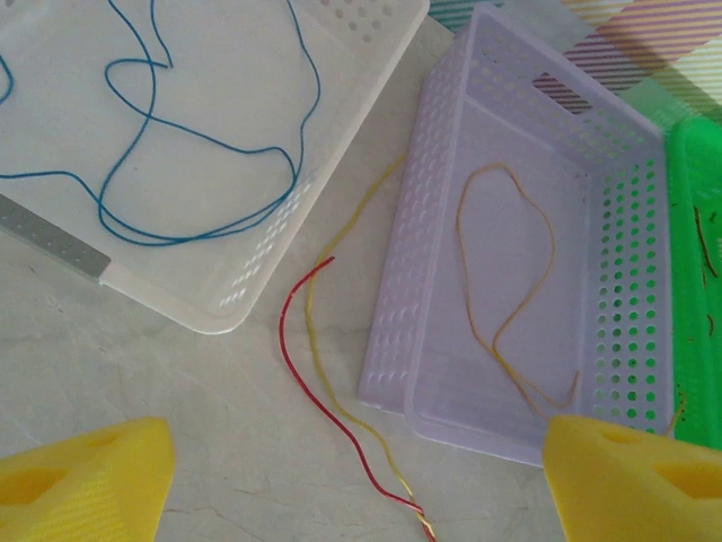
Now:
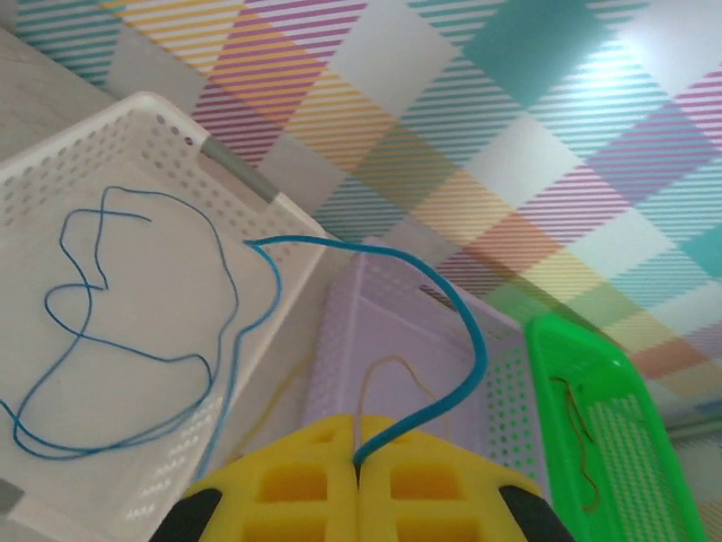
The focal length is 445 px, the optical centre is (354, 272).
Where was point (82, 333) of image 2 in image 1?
[151, 114]
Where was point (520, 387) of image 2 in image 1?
[649, 205]
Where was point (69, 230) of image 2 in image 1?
out of view
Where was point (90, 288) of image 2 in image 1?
[153, 65]
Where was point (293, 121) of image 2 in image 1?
out of view
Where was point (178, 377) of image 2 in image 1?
[260, 170]
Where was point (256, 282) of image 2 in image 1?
[340, 68]
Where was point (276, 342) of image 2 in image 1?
[365, 140]
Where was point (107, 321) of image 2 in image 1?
[176, 103]
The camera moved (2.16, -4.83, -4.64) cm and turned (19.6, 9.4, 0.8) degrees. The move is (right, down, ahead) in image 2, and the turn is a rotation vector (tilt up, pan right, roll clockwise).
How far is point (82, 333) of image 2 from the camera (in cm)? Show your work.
Same point in image 1: (151, 114)
Lens distortion: small
Without the rotation = (151, 114) rotated by (-19.6, -9.4, -0.8) degrees = (69, 269)
Disparity in y = 269 - 333 = -64 px
Pixels from centre = 269 - 272 = -3 px
Depth = (focal length × move down - pixels from centre × move ahead) / disparity = (445 × (-4.83) - (-3) × (-4.64)) / (-64) = (-2149.35 - 13.92) / (-64) = -2163.27 / (-64) = 33.8 cm
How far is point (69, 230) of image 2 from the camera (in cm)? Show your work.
Same point in image 1: out of view, so can't triangulate
Depth ≈ 36.3 cm
